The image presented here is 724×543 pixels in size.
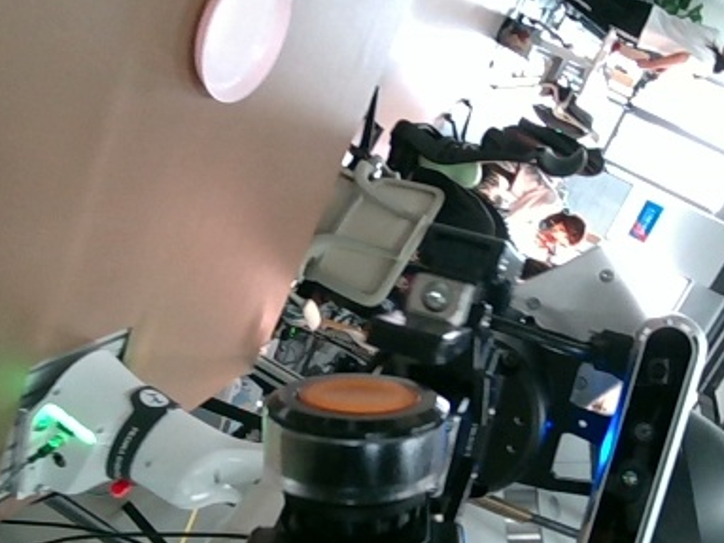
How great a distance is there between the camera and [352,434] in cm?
13.2

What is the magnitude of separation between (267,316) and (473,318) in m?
1.429

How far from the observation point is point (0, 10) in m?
0.648

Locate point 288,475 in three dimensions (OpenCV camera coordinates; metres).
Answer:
(-0.014, 0.038, 0.138)

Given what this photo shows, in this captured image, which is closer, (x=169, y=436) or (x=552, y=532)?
(x=552, y=532)

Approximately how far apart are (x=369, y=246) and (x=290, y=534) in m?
2.144

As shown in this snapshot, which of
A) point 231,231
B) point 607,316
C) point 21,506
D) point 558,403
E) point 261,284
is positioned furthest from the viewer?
point 261,284

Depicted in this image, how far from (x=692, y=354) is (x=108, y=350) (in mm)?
968

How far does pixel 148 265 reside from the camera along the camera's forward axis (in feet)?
3.556

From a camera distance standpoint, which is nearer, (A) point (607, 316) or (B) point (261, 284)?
(A) point (607, 316)

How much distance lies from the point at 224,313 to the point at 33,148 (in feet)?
2.317

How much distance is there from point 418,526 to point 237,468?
906 mm

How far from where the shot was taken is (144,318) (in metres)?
1.156

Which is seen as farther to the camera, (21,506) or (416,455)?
(21,506)

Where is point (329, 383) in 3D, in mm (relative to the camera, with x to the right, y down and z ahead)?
(-7, 24, 156)

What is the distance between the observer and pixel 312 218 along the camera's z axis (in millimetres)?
1624

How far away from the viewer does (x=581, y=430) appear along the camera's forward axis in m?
0.316

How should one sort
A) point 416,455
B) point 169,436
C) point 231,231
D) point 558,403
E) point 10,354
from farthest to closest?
point 231,231 > point 169,436 > point 10,354 > point 558,403 > point 416,455

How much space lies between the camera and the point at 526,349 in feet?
1.032

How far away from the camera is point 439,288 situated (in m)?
0.280

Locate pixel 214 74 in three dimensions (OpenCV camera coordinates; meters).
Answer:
(-0.193, -0.259, 0.982)

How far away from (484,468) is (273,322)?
143.2 cm

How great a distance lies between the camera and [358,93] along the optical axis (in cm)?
150.2
